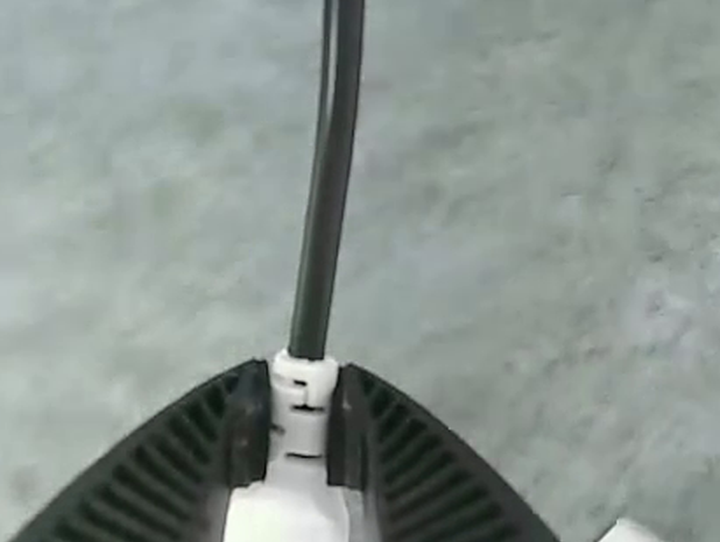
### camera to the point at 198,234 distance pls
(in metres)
0.203 m from the camera.

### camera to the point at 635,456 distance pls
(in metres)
0.225 m from the camera.

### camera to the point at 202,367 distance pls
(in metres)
0.212 m from the camera.

